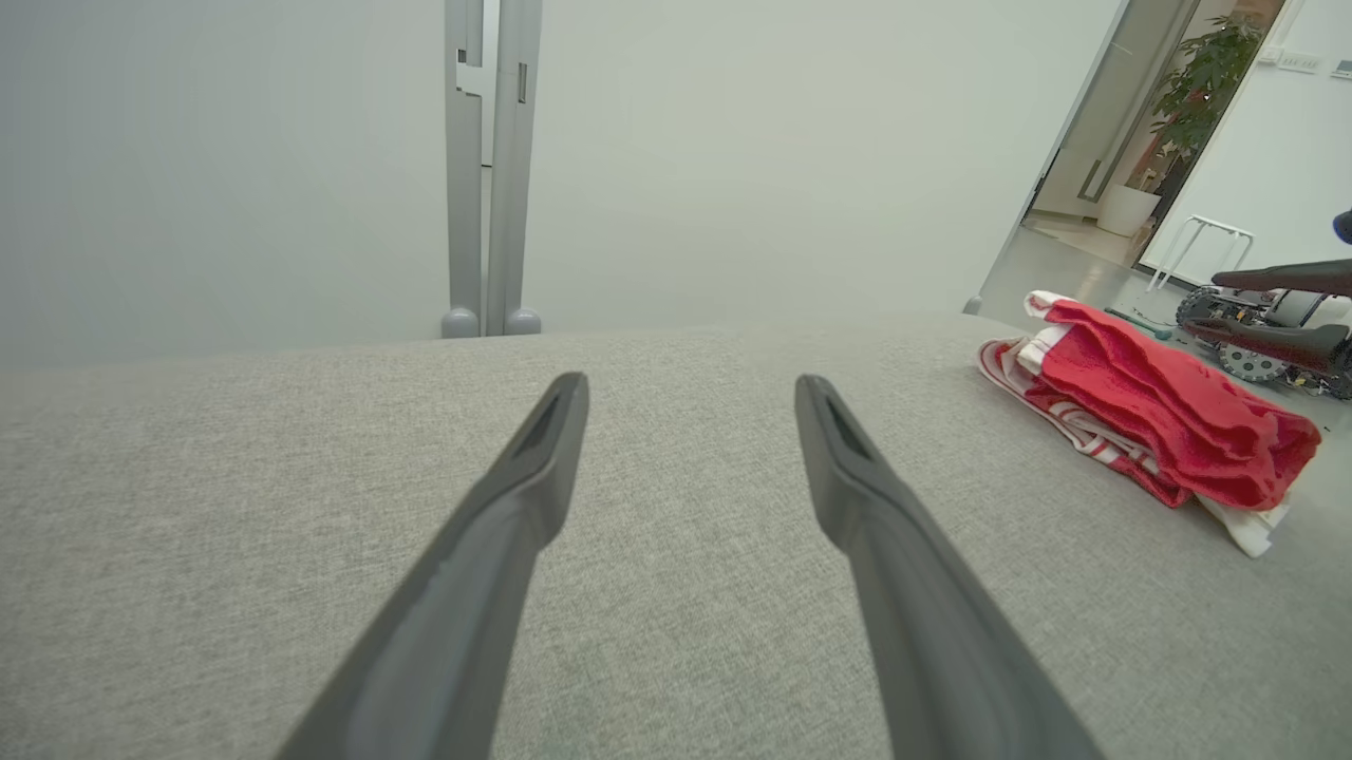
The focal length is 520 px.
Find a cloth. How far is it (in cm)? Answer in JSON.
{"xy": [1152, 413], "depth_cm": 29.0}
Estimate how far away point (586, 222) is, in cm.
59.0
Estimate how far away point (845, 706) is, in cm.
15.2
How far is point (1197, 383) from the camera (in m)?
0.297
